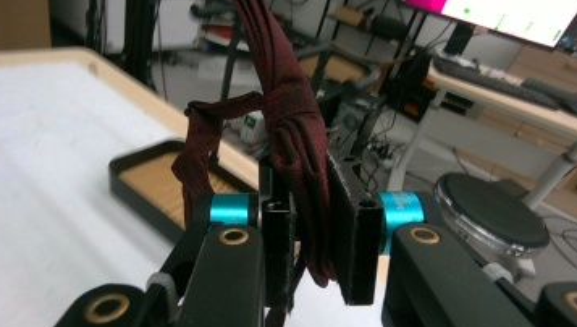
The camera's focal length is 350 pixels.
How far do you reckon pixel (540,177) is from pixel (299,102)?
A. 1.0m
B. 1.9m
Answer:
B.
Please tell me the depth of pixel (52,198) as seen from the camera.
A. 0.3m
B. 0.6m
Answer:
A.
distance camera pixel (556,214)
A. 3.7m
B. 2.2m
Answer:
B.
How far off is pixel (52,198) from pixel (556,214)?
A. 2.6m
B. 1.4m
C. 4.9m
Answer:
A.
